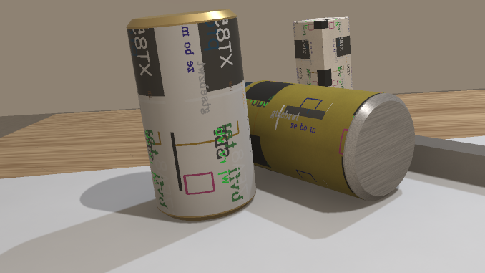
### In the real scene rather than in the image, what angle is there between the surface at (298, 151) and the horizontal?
90 deg

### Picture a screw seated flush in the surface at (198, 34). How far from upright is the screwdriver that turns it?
90 deg

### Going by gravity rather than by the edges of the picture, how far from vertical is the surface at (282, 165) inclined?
29 deg

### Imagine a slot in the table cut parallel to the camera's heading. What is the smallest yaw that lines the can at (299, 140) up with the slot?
35 deg

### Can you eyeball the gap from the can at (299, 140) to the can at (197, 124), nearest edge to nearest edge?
7 millimetres

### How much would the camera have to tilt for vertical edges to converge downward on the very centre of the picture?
74 deg

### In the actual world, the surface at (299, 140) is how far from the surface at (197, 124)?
65 millimetres

